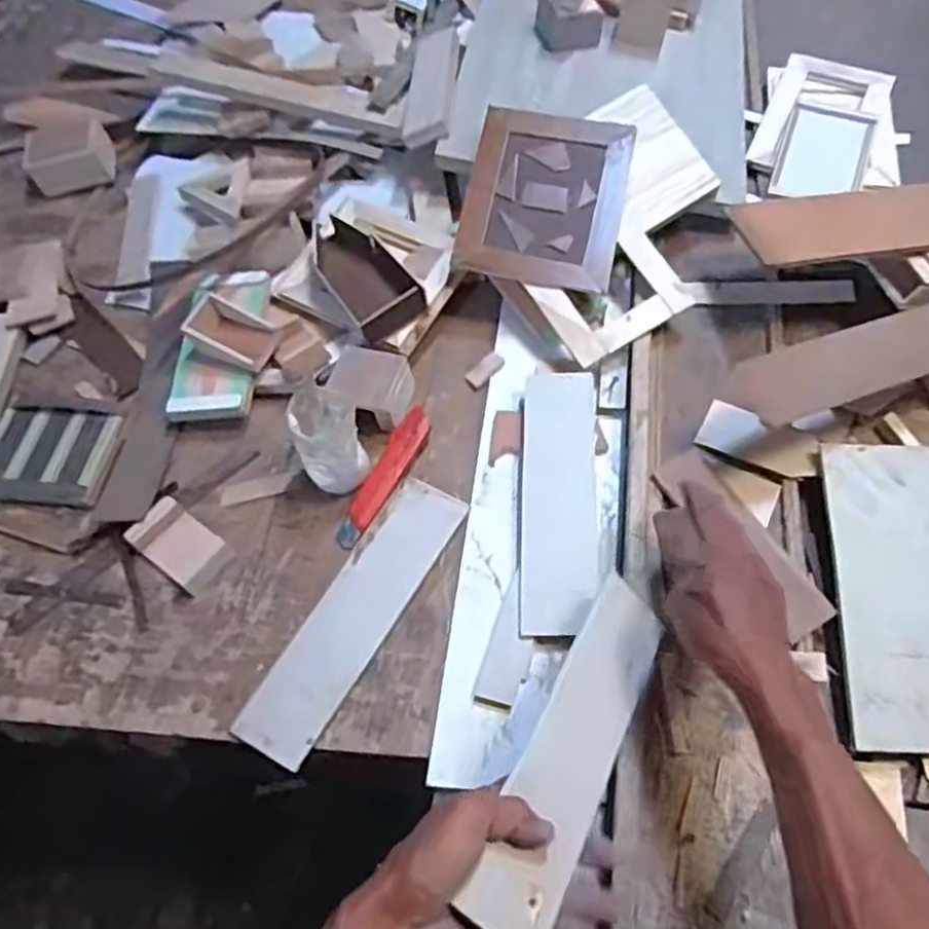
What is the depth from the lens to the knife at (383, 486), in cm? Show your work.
Opposite edges: (425, 411), (341, 547)
Physical span across the line of sight: about 15.2 cm
Span in the image = sqrt((425 - 341)^2 + (547 - 411)^2) = 160 px
Focal length: about 720 px
Depth = focal length * physical span / span in the image = 720 * 15.2 / 160 = 68.4 cm
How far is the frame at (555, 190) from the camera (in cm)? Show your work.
Opposite edges: (560, 117), (528, 285)
Physical span across the line of sight: about 17.8 cm
Span in the image = sqrt((560 - 528)^2 + (285 - 117)^2) = 171 px
Depth = focal length * physical span / span in the image = 720 * 17.8 / 171 = 74.9 cm
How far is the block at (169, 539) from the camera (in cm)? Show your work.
Opposite edges: (145, 514), (216, 574)
Physical span across the line of sight: about 8.4 cm
Span in the image = sqrt((216 - 145)^2 + (574 - 514)^2) = 93 px
Depth = focal length * physical span / span in the image = 720 * 8.4 / 93 = 65.0 cm
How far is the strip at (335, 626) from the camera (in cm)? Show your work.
Opposite edges: (439, 490), (261, 754)
Physical span across the line of sight: about 27.5 cm
Span in the image = sqrt((439 - 261)^2 + (754 - 490)^2) = 318 px
Depth = focal length * physical span / span in the image = 720 * 27.5 / 318 = 62.3 cm
